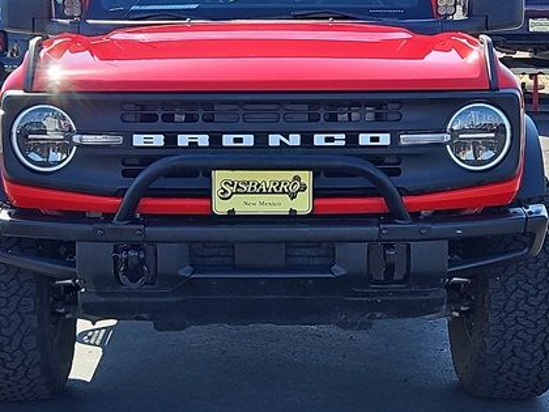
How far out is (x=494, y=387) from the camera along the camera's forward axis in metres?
4.13

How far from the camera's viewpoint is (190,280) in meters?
3.51

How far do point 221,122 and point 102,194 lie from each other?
0.46 m

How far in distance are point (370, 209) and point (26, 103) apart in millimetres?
1185

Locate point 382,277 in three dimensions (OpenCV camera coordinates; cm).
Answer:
(35, 23, 355)

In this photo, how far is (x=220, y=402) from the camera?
4278mm

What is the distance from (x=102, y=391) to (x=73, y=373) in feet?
0.85

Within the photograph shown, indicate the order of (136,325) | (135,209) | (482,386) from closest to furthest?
1. (135,209)
2. (482,386)
3. (136,325)

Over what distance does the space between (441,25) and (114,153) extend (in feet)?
5.86

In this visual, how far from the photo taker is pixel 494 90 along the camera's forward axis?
362cm

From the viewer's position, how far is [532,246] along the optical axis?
3.64 m

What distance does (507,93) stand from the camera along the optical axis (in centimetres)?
361

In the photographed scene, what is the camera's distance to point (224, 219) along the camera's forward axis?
353cm

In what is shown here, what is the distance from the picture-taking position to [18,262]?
141 inches

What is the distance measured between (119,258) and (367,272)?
0.80 m

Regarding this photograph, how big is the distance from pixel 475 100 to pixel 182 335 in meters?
2.10

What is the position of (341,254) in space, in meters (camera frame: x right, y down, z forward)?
(0.22, 0.16, 3.51)

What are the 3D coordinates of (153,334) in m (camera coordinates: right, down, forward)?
(-0.57, 0.60, 5.11)

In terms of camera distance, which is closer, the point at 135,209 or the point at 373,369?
the point at 135,209

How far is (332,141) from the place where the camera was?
3.54 metres

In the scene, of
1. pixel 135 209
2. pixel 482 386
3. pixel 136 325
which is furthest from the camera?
pixel 136 325

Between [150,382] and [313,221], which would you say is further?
[150,382]

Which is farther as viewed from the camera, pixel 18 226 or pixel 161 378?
pixel 161 378
